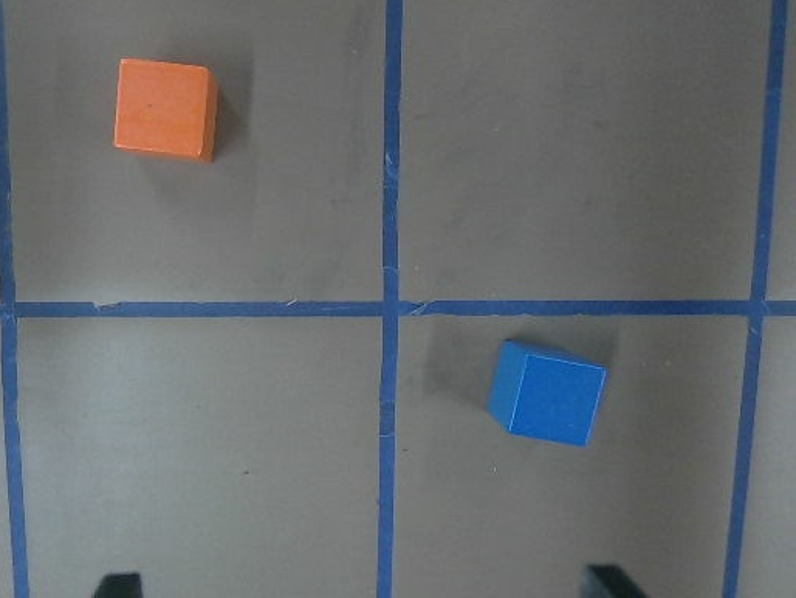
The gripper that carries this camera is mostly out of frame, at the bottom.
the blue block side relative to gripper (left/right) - right
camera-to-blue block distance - 42 cm
